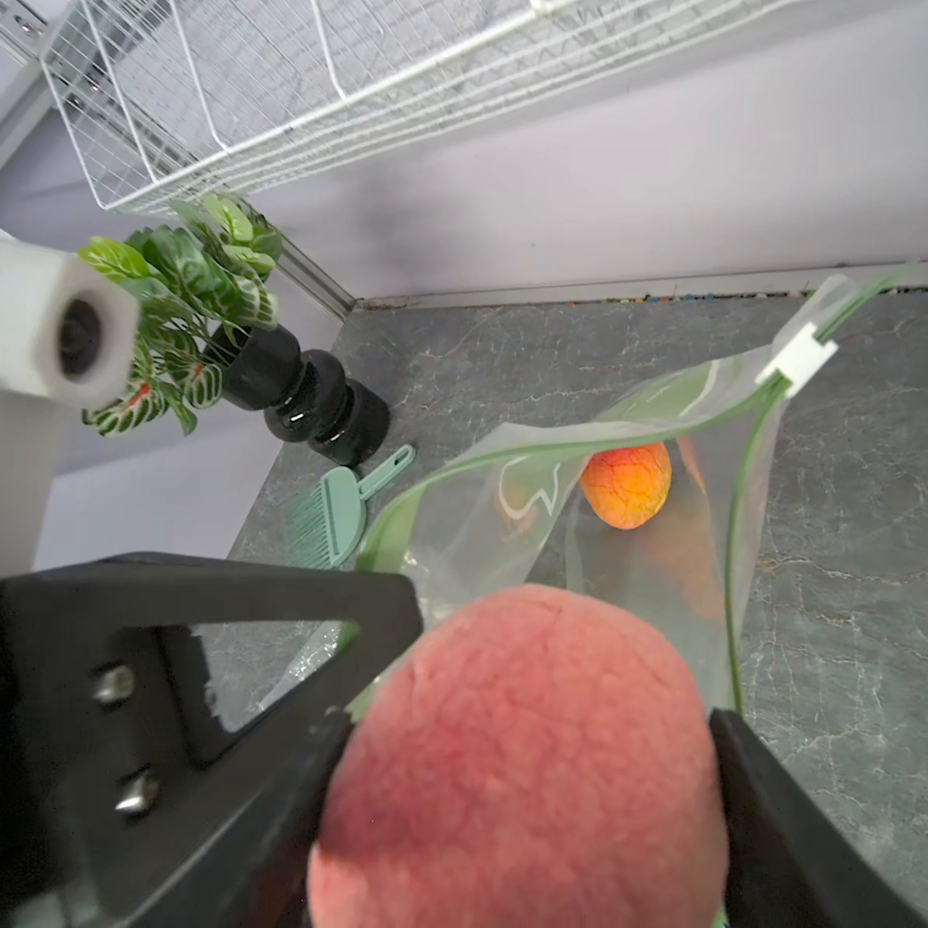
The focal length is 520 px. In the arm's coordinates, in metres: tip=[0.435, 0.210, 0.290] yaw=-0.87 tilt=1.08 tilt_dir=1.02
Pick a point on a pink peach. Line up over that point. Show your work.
Pink peach: at (519, 803)
Where the gripper would land: (528, 748)
Error right in the picture ≈ 0.011 m
Error up in the picture ≈ -0.007 m
Picture right, in the arm's axes = (cos(yaw), sin(yaw)) = (cos(-0.87), sin(-0.87)) = (0.645, -0.764)
Picture up, in the arm's axes = (-sin(yaw), cos(yaw)) = (0.764, 0.645)
Move = error right × picture right + error up × picture up = 0.011 × (0.645, -0.764) + (-0.007) × (0.764, 0.645) = (0.002, -0.013) m
New position = tip + move = (0.435, 0.210) + (0.002, -0.013) = (0.437, 0.197) m
Length of the move = √(0.002² + (-0.013)²) = 0.013 m
Lined up to begin with (within 0.02 m)? 0.013 < 0.02, so yes
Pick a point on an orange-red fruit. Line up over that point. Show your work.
Orange-red fruit: at (626, 485)
Where the gripper would land: (528, 748)
Error right in the picture ≈ -0.042 m, ignoring height (the point only appears right of the landing spot because of the viewpoint)
Error up in the picture ≈ 0.150 m
Picture right, in the arm's axes = (cos(yaw), sin(yaw)) = (cos(-0.87), sin(-0.87)) = (0.645, -0.764)
Picture up, in the arm's axes = (-sin(yaw), cos(yaw)) = (0.764, 0.645)
Move = error right × picture right + error up × picture up = -0.042 × (0.645, -0.764) + 0.150 × (0.764, 0.645) = (0.088, 0.129) m
New position = tip + move = (0.435, 0.210) + (0.088, 0.129) = (0.523, 0.339) m
Length of the move = √(0.088² + 0.129²) = 0.156 m
Lined up to begin with (within 0.02 m)? 0.156 ≥ 0.02, so no
